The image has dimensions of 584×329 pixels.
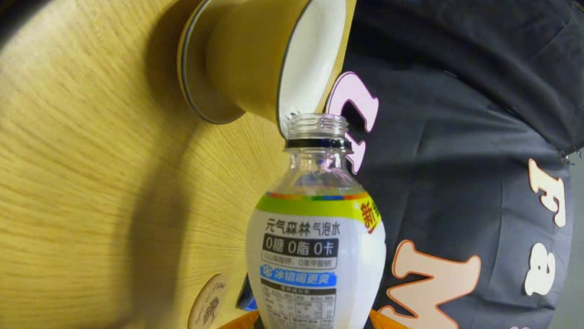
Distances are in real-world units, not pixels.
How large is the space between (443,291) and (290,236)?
0.75 m

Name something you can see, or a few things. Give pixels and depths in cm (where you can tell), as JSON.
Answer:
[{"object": "desk", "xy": [55, 190]}, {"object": "teacup", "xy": [265, 52], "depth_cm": 6.6}, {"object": "water bottle", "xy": [315, 267]}, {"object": "coaster", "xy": [207, 304]}]

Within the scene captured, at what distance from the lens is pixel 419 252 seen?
0.60 metres

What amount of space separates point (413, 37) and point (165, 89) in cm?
96.4

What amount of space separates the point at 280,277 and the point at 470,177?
795 mm

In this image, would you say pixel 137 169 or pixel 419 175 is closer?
pixel 137 169

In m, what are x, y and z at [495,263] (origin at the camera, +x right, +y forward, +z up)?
(0.684, 0.551, -0.346)

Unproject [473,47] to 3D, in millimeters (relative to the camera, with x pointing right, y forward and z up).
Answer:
(686, 681, 581)

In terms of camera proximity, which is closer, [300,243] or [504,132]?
[300,243]

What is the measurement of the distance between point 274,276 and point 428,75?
2.980 ft

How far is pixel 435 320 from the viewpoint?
0.49 metres

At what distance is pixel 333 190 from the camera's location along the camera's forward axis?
88 millimetres

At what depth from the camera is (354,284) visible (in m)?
0.07

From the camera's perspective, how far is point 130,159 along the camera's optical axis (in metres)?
0.08

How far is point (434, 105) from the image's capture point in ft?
2.30

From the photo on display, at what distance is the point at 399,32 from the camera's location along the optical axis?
0.73 metres

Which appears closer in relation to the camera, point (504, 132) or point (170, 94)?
point (170, 94)

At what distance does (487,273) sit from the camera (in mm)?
542
